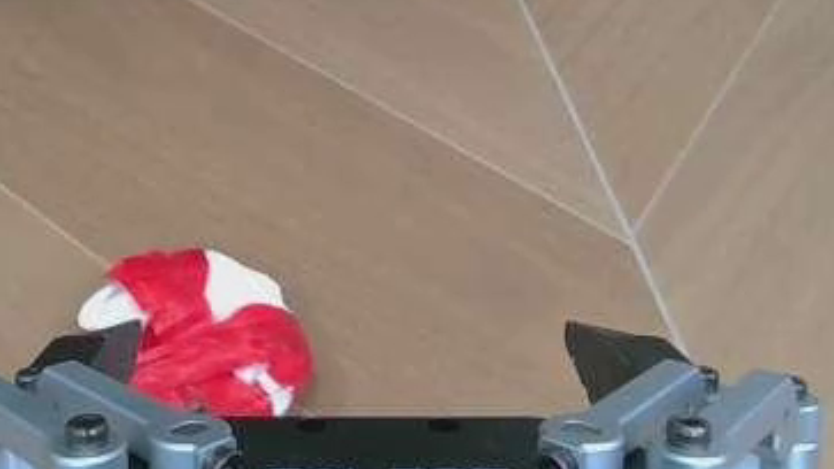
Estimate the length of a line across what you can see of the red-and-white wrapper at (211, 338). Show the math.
Real span ≈ 7.5 cm
Opposite edges: (106, 285), (307, 386)
Span in pixels = sqrt((307 - 106)^2 + (386 - 285)^2) = 225 px
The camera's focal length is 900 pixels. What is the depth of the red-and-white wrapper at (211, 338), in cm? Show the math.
Depth = focal length * real span / span in pixels = 900 * 7.5 / 225 = 30.0 cm
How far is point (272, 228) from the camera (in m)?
0.363
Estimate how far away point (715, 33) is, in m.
0.463
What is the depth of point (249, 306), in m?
0.306
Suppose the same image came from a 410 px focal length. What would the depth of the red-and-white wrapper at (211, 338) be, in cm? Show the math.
Depth = focal length * real span / span in pixels = 410 * 7.5 / 225 = 13.7 cm
